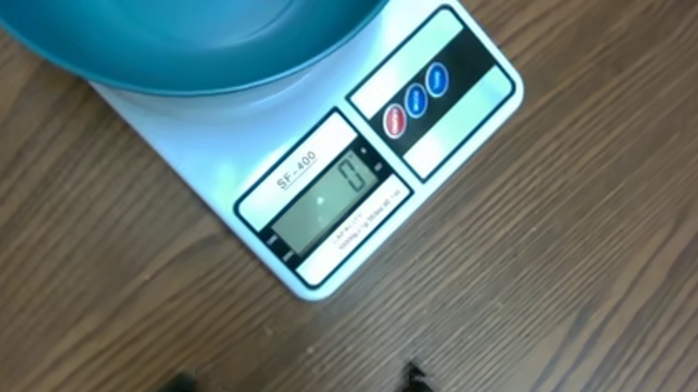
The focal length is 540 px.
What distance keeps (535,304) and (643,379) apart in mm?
69

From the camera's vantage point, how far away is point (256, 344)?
259 millimetres

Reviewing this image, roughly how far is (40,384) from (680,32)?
0.371 meters

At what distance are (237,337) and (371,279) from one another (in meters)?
0.071

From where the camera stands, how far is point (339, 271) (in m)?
0.253

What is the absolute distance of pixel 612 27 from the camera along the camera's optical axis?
11.70 inches

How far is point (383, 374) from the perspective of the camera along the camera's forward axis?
0.267 m

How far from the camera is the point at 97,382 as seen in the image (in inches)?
9.75

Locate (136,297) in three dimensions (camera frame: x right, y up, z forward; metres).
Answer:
(-0.103, -0.049, 0.253)

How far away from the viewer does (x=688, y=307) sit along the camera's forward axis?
293 mm

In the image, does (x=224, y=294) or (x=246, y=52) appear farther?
(x=224, y=294)

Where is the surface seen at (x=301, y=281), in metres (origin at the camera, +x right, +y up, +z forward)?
(-0.022, -0.039, 0.249)

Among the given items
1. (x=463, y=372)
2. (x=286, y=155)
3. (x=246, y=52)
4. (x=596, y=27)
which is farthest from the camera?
(x=596, y=27)

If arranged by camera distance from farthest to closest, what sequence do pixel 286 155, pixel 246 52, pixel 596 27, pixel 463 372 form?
pixel 596 27 > pixel 463 372 > pixel 286 155 > pixel 246 52

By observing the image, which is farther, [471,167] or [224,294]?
[471,167]

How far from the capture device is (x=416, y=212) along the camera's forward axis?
0.903 feet

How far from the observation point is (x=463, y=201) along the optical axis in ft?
0.916

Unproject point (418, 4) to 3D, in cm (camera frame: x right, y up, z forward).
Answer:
(3.2, 9.0, 26.0)

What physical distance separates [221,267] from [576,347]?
0.604 ft

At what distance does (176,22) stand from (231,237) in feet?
0.333

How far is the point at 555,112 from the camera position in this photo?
29.0 cm

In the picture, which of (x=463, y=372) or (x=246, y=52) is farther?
(x=463, y=372)

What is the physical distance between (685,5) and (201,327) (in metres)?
0.302
